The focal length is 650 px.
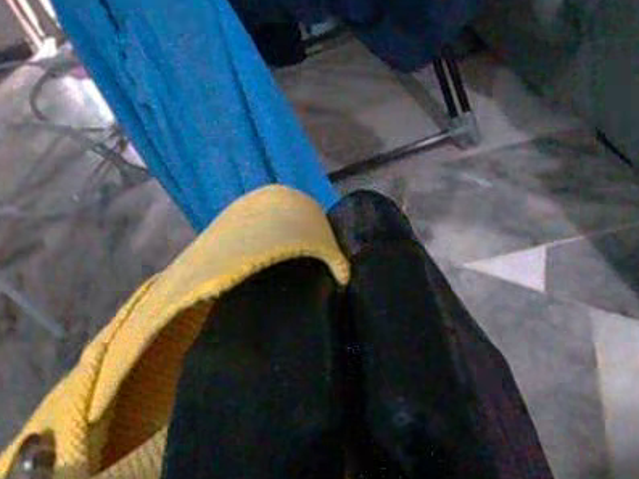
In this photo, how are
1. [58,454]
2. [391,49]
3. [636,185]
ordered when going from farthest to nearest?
[636,185] > [391,49] > [58,454]

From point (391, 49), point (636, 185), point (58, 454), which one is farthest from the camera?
point (636, 185)

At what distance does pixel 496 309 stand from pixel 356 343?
99.1 cm

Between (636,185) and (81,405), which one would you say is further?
(636,185)

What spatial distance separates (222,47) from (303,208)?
697 mm

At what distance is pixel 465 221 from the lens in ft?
3.862

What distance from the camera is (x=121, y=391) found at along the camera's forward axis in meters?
0.076

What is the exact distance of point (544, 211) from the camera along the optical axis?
1.134 m

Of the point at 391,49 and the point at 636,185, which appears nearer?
the point at 391,49

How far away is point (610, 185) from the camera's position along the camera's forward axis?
1130 mm

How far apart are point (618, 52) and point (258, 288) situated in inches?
41.50

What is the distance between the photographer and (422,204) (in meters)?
1.243

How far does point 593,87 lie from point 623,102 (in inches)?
3.25

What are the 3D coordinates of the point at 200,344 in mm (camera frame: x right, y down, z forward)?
(-11, 10, 61)

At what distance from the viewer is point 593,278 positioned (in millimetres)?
1003

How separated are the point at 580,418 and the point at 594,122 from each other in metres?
0.547

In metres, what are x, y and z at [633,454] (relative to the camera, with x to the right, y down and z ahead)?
(0.368, 0.252, 0.810)

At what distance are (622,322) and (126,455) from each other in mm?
970

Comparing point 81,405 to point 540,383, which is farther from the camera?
point 540,383

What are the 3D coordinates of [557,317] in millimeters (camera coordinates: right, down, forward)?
(340, 111, 972)

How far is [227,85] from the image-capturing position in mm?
761

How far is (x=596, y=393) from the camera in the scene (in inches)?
34.51

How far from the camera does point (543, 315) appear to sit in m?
0.982
